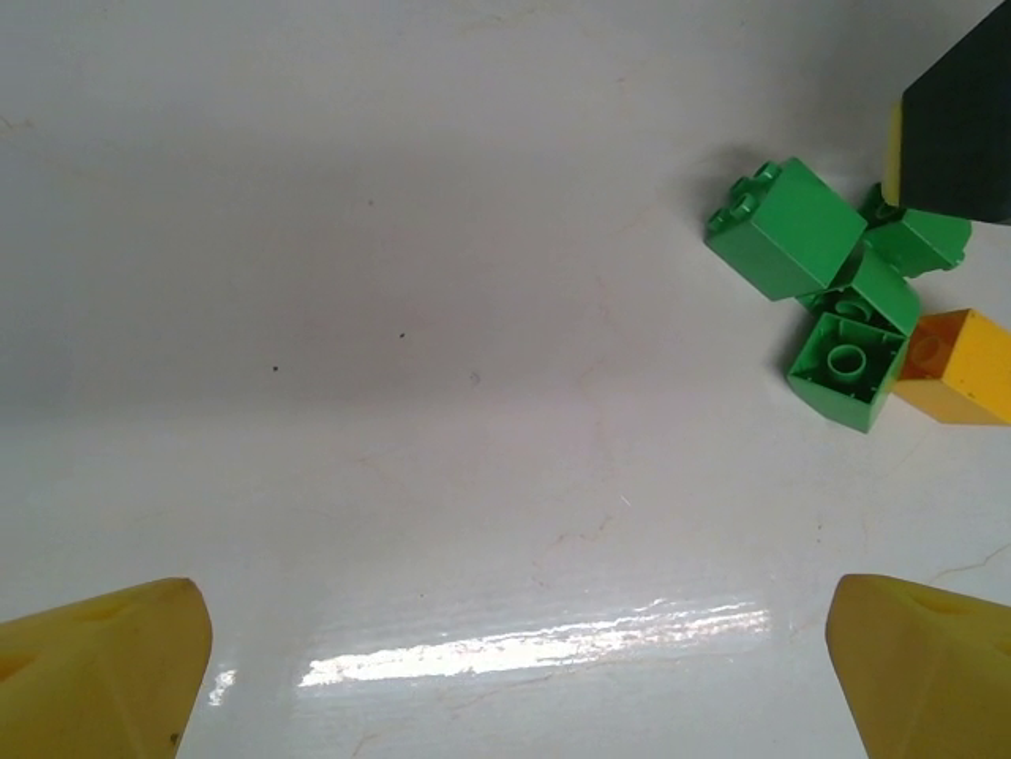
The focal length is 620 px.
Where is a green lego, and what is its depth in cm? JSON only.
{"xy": [787, 233], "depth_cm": 21.9}
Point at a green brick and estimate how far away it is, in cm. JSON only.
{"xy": [869, 293], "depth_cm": 22.5}
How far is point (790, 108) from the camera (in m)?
0.26
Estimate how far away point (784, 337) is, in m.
0.25
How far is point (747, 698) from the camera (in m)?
0.24
